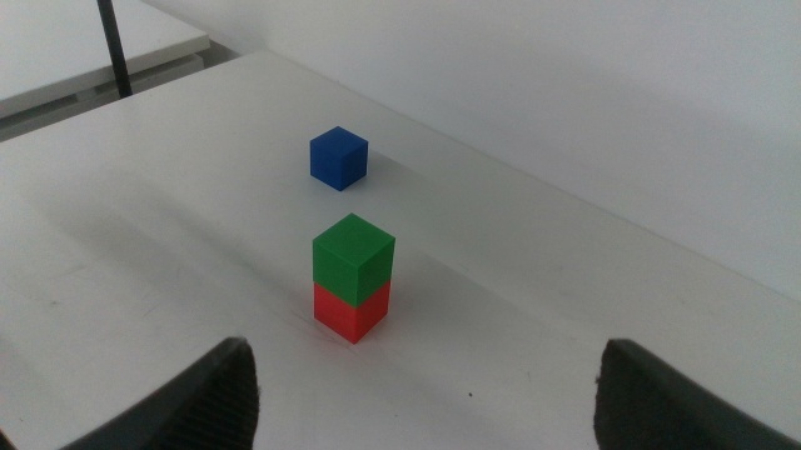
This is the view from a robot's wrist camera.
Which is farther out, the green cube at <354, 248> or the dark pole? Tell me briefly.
The farther one is the dark pole.
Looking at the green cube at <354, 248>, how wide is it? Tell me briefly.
The green cube at <354, 248>: about 0.077 meters.
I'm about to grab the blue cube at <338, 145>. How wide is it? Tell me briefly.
Somewhere near 0.077 meters.
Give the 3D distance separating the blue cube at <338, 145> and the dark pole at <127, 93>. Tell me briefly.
Straight line: 0.424 meters.
